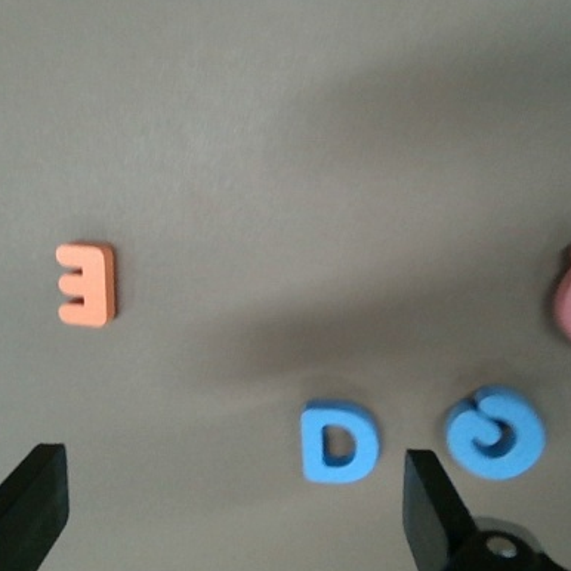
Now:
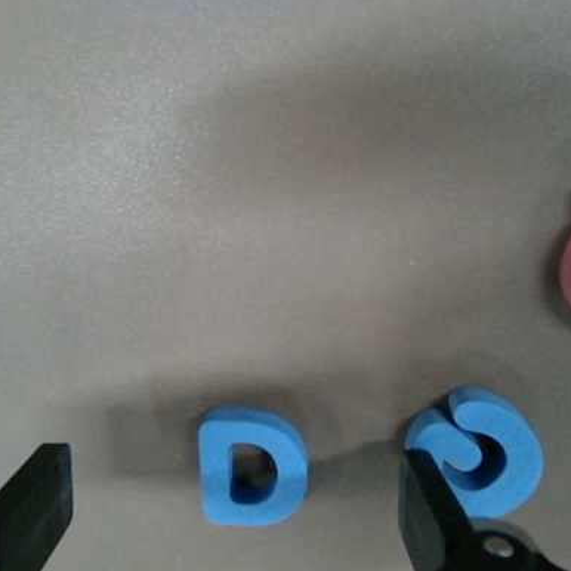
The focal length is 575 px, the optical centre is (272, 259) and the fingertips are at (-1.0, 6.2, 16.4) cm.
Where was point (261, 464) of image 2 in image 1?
[345, 438]
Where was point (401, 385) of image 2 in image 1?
[443, 383]
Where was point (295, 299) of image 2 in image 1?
[367, 325]
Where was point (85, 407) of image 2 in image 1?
[216, 399]
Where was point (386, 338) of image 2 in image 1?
[432, 351]
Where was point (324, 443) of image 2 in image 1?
[389, 424]
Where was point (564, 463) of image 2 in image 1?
[560, 441]
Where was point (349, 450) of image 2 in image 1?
[407, 429]
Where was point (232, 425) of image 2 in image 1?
[324, 412]
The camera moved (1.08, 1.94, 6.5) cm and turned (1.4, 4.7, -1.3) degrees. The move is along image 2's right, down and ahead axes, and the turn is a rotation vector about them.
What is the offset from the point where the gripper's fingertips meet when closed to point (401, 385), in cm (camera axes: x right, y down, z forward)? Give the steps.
In image 1: (443, 383)
Lens distortion: small, but the point shifts too little to triangulate reliably
Estimated depth ≈ 14.8 cm
Right of the camera = (x - centre x) * depth / focal length = (401 - 272) * 14.8 / 575 = 3.3 cm
Down from the camera = (y - centre y) * depth / focal length = (385 - 259) * 14.8 / 575 = 3.2 cm
From the fingertips = (right, down, depth) - fingertips = (3.3, 3.2, 14.8) - (-1.0, 6.2, 16.4) = (4.3, -3.0, -1.6) cm
Between the fingers? no
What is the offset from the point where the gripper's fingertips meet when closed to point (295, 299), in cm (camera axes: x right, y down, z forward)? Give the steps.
In image 1: (367, 325)
Lens distortion: small
Corrected for the turn = (367, 325) rotated by (-1.4, -4.7, 1.3) degrees = (318, 340)
Parallax in y = 340 - 299 = 41 px
Pixels from centre = 340 - 259 = 81 px
Depth = (focal length * move down - pixels from centre * move ahead) / parallax = (575 * 1.94 - 81 * 6.5) / 41 = (1115.5 - 526.5) / 41 = 589 / 41 = 14.4 cm
Right of the camera = (x - centre x) * depth / focal length = (295 - 272) * 14.4 / 575 = 0.6 cm
Down from the camera = (y - centre y) * depth / focal length = (299 - 259) * 14.4 / 575 = 1.0 cm
From the fingertips = (right, down, depth) - fingertips = (0.6, 1.0, 14.4) - (-1.0, 6.2, 16.4) = (1.6, -5.2, -2.0) cm
Between the fingers? no
